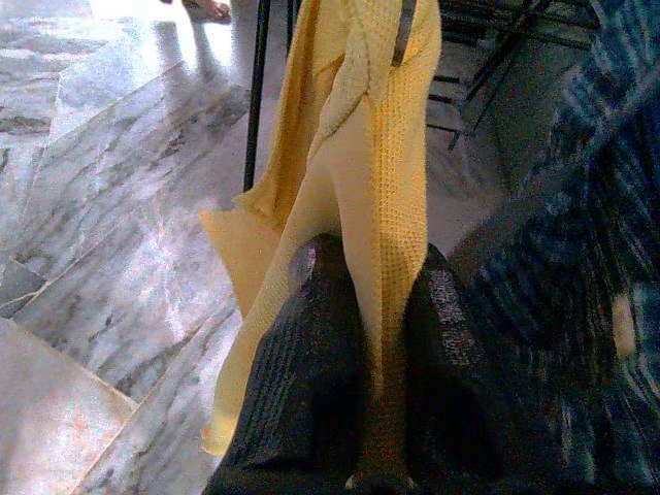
<question>Which is at a greater distance from the camera, the surface at column 361, row 463 or the surface at column 134, row 358?</question>
<answer>surface at column 134, row 358</answer>
<question>Can you see whether the surface at column 52, row 419 or the surface at column 378, row 396 is farther from the camera?</question>
<answer>surface at column 52, row 419</answer>
<question>From this vantage point, how far off is the surface at column 86, row 27 in centimetres? Leave out the unit.</question>
<answer>124.7</answer>
<question>What's the z-distance of the surface at column 76, row 84 from the camera in centimetres? Leave out the unit.</question>
<answer>109.8</answer>
<question>The surface at column 101, row 296 is how far from the camera in centimetres? Leave out the unit.</question>
<answer>77.9</answer>
